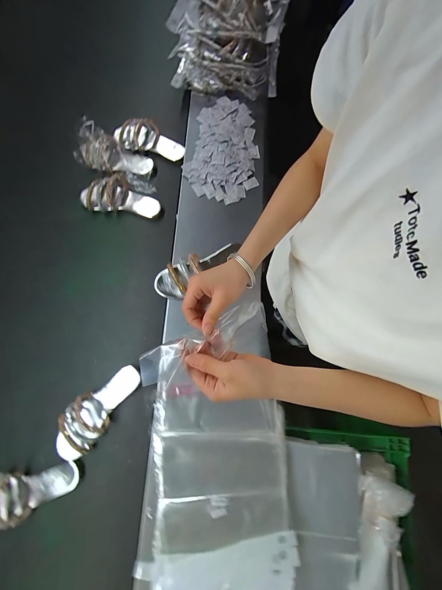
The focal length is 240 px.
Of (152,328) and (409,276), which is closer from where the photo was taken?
(409,276)

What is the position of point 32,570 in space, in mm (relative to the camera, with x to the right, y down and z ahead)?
(-417, 611, 534)

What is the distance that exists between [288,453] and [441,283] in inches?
19.63

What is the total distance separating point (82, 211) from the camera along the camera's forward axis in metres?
0.70

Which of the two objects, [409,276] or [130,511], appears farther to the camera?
[130,511]

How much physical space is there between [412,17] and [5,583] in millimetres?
1087

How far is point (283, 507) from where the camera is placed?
0.49m

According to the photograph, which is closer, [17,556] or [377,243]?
[377,243]

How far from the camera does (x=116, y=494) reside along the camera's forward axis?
532 millimetres

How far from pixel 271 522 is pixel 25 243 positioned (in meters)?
0.87

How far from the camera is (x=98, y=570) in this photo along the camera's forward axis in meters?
0.53

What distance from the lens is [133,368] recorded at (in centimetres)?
58.8

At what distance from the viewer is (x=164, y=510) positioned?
1.642 ft

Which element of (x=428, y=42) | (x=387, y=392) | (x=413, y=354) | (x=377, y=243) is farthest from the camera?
(x=387, y=392)

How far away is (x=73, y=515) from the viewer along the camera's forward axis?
1.746 feet

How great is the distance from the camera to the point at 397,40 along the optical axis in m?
0.17

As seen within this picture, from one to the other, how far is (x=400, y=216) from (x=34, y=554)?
0.93 meters

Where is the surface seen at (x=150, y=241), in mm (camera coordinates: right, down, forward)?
(-218, -165, 744)

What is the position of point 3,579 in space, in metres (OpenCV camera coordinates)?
(-0.485, 0.634, 0.537)

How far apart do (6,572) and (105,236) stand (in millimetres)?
828

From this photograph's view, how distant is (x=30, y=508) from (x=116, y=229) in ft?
2.29

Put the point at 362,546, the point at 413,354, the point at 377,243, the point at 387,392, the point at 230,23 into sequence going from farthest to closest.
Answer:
the point at 230,23 → the point at 362,546 → the point at 387,392 → the point at 377,243 → the point at 413,354

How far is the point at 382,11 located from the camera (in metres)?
0.18
